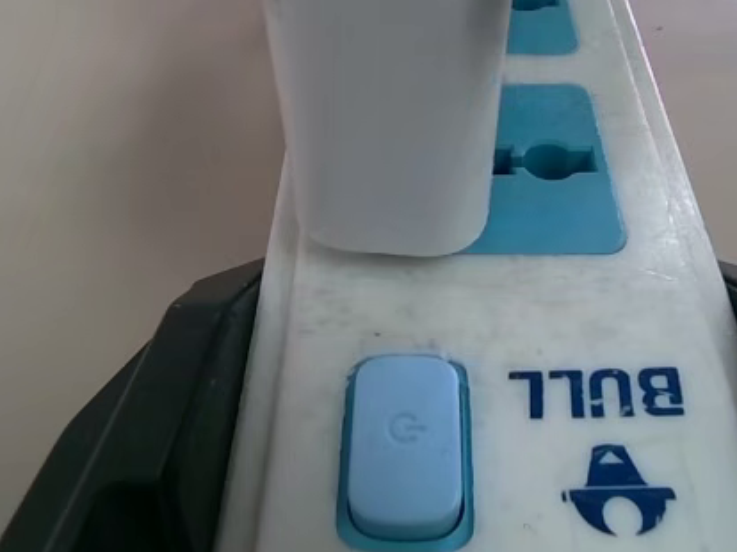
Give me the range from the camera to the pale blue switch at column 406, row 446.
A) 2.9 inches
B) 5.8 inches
A) 2.9 inches
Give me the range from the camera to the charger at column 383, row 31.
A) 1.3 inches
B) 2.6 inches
B) 2.6 inches
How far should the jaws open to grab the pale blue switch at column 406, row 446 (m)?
0.012 metres.
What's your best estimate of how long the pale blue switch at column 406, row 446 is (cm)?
1.9 centimetres.
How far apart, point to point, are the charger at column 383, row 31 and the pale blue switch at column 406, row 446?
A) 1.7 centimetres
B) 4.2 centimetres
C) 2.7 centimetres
B) 4.2 centimetres
